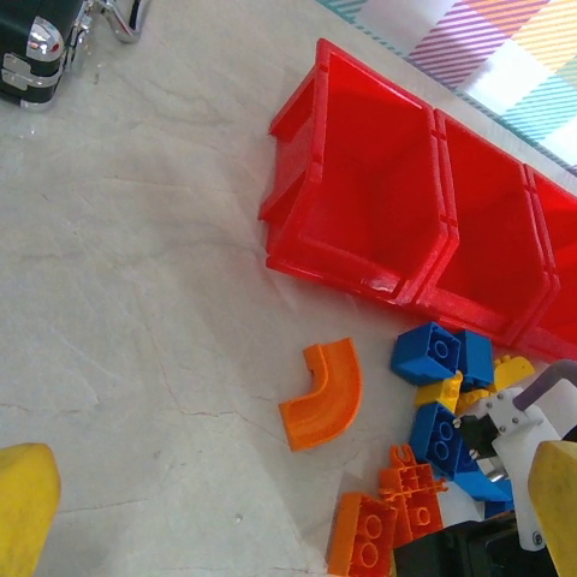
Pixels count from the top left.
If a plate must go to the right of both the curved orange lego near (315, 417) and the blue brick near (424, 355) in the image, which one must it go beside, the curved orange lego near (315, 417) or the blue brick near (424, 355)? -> The blue brick
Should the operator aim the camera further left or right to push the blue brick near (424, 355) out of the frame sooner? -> Left
